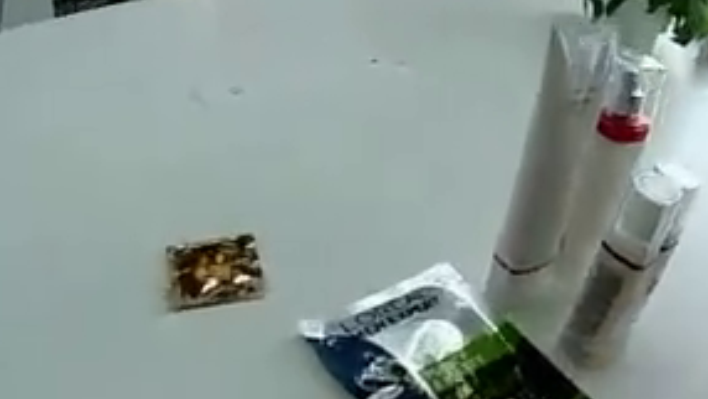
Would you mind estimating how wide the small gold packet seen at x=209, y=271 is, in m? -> My estimate is 0.064 metres.
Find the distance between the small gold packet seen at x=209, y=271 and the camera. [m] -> 0.343 metres, roughly.
